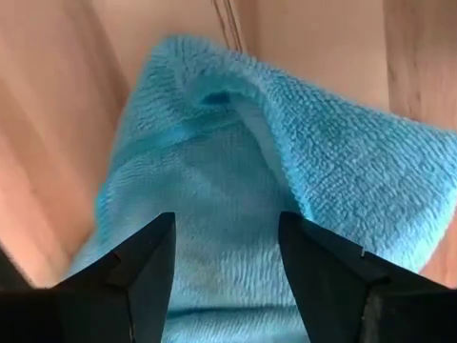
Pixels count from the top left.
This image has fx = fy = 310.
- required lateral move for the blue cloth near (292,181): Right
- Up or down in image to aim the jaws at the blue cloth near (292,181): Up
